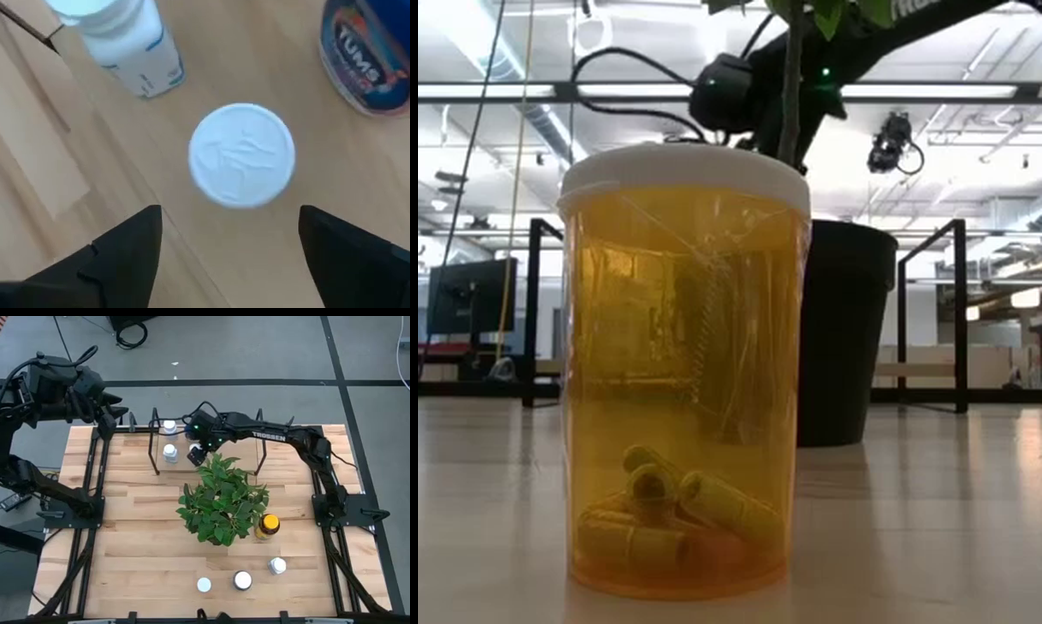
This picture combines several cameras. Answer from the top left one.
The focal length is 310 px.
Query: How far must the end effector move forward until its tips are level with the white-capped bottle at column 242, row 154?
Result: Roughly 8 mm.
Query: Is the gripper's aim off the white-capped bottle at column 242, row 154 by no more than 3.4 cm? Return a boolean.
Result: True
